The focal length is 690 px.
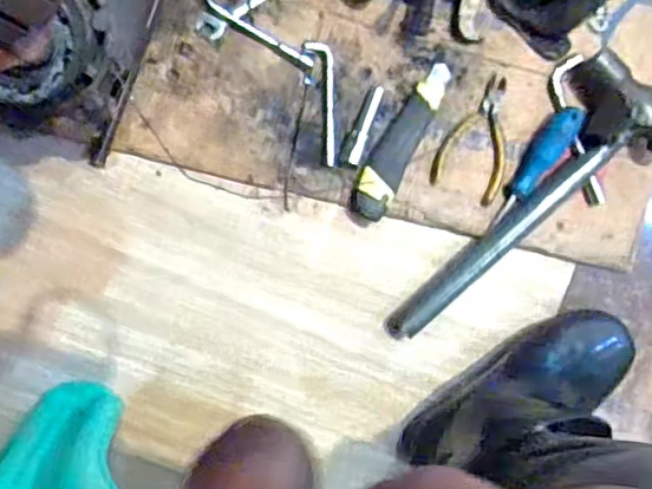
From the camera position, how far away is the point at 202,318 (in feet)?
2.164

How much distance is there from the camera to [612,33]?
2.227ft

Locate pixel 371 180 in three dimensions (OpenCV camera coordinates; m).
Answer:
(0.043, -0.061, 0.647)

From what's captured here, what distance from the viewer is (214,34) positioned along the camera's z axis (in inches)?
25.24

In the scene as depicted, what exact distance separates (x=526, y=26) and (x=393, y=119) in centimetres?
15.2

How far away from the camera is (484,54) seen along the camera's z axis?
664 millimetres

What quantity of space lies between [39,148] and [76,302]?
146 millimetres

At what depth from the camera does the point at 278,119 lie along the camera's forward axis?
650mm

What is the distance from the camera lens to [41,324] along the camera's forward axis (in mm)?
638

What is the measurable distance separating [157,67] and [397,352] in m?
0.353

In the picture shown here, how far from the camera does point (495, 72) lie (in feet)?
2.187

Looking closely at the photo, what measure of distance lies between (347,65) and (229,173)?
0.152 meters

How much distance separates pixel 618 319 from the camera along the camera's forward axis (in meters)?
0.706

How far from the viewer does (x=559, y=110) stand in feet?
2.154

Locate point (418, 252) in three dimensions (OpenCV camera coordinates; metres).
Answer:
(0.091, 0.008, 0.676)

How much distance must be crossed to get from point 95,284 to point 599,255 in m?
0.496

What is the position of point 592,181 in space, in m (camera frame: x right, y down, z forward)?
(0.263, -0.062, 0.679)

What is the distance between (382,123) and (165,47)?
0.215 m
